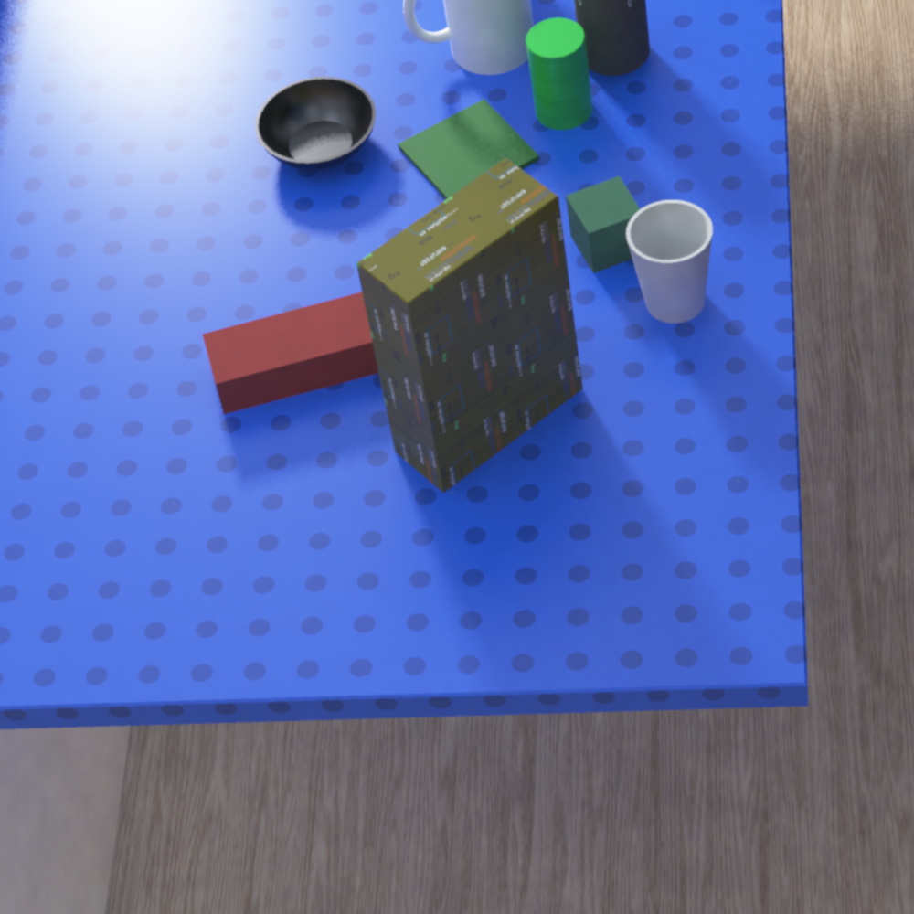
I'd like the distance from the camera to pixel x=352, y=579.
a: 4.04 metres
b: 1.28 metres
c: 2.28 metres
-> c
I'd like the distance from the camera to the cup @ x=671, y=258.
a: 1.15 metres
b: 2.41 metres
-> b
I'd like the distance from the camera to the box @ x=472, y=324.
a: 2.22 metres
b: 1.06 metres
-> a
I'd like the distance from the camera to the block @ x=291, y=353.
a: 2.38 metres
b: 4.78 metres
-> a
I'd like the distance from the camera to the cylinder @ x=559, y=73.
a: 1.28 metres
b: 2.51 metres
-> b
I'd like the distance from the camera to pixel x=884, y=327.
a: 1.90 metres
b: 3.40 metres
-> b
